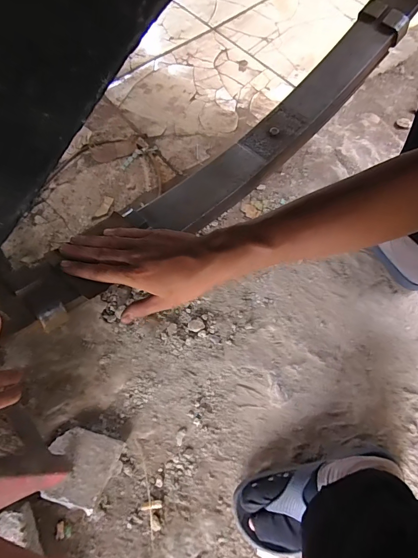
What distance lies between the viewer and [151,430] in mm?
600

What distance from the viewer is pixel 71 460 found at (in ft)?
1.856

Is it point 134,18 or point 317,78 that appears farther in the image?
point 317,78

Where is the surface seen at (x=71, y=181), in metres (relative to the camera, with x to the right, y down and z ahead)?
(-0.318, -0.231, 0.789)

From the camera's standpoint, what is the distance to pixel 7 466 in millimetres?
493

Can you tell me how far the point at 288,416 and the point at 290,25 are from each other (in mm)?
1056

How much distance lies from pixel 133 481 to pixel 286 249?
48.0 centimetres

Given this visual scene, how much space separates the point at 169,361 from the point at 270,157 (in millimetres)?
388

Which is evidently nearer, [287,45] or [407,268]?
[407,268]

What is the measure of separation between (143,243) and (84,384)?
1.153 feet

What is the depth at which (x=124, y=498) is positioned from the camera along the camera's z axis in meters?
0.580

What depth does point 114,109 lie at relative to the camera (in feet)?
2.858

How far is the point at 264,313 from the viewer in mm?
644

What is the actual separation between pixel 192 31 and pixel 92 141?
0.521m

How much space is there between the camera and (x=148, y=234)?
0.379 m

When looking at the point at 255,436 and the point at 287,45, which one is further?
the point at 287,45

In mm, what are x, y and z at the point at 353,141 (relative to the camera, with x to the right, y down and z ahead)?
(335, -320, 749)

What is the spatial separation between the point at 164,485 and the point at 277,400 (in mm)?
226

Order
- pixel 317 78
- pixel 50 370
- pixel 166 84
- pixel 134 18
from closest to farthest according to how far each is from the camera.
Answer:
pixel 134 18 → pixel 317 78 → pixel 50 370 → pixel 166 84

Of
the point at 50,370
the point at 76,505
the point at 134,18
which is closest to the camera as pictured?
the point at 134,18

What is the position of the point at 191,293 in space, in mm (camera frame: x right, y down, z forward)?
(-17, 14, 365)

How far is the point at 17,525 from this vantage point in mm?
528

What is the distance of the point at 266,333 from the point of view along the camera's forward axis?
2.060 feet
